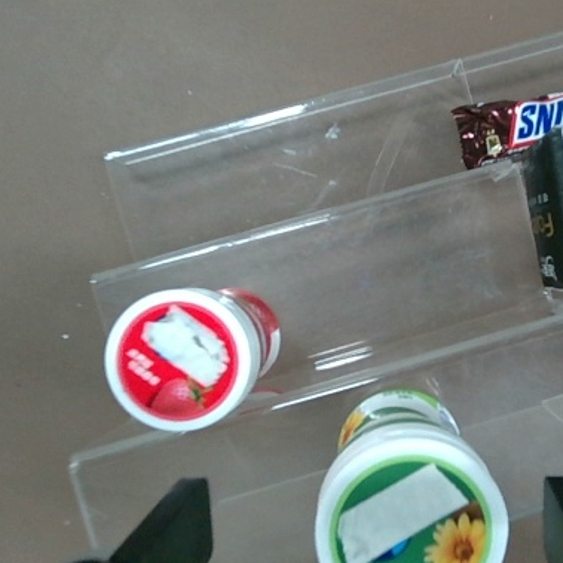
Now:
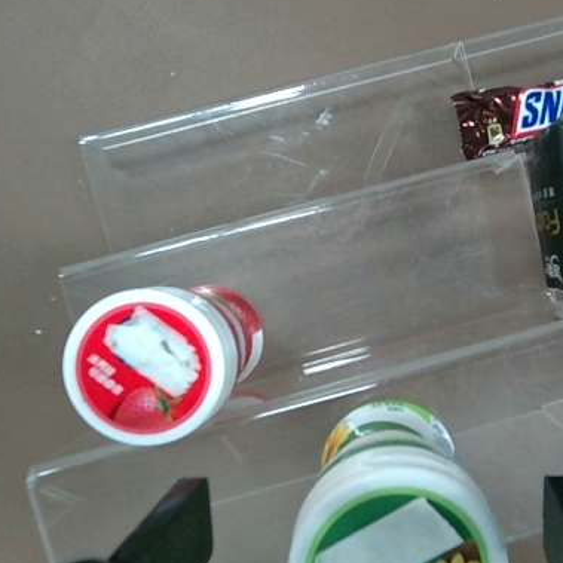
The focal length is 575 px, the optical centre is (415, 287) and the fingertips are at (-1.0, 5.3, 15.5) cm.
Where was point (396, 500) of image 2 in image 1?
[409, 467]
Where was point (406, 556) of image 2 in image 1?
[419, 515]
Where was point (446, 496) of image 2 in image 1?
[453, 463]
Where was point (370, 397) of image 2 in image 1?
[381, 387]
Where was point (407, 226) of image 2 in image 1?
[413, 231]
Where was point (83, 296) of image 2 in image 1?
[114, 300]
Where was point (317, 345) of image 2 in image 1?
[330, 343]
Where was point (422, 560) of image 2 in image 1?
[433, 519]
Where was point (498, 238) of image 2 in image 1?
[497, 241]
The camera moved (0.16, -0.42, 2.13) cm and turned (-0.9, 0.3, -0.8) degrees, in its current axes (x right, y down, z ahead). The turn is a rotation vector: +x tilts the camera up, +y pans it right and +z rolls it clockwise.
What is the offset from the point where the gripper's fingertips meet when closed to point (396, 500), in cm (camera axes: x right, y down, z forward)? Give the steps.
Match in image 1: (409, 467)
Lens distortion: small
Without the rotation = (409, 467) rotated by (0.9, -0.3, 0.8) degrees = (404, 457)
Disparity in y = 457 - 500 = -43 px
Pixels from centre = 457 - 287 = 170 px
Depth = (focal length * move down - pixels from centre * move ahead) / disparity = (575 * (-0.42) - 170 * 2.13) / (-43) = (-241.5 - 362.1) / (-43) = -603.6 / (-43) = 14.0 cm
Right of the camera = (x - centre x) * depth / focal length = (396 - 415) * 14.0 / 575 = -0.5 cm
Down from the camera = (y - centre y) * depth / focal length = (500 - 287) * 14.0 / 575 = 5.2 cm
From the fingertips = (right, down, depth) - fingertips = (-0.5, 5.2, 14.0) - (-1.0, 5.3, 15.5) = (0.5, -0.1, -1.5) cm
Between the fingers? yes
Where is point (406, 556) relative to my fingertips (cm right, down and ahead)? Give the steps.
Match in image 1: (419, 515)
Lens distortion: small
Without the rotation = (419, 515) rotated by (0.9, -0.3, 0.8) degrees = (413, 505)
Disparity in y = 505 - 556 = -51 px
Pixels from centre = 505 - 287 = 218 px
Depth = (focal length * move down - pixels from centre * move ahead) / disparity = (575 * (-0.42) - 218 * 2.13) / (-51) = (-241.5 - 464.34) / (-51) = -705.84 / (-51) = 13.8 cm
Right of the camera = (x - centre x) * depth / focal length = (406 - 415) * 13.8 / 575 = -0.2 cm
Down from the camera = (y - centre y) * depth / focal length = (556 - 287) * 13.8 / 575 = 6.5 cm
From the fingertips = (right, down, depth) - fingertips = (-0.2, 6.5, 13.8) - (-1.0, 5.3, 15.5) = (0.8, 1.2, -1.7) cm
Between the fingers? yes
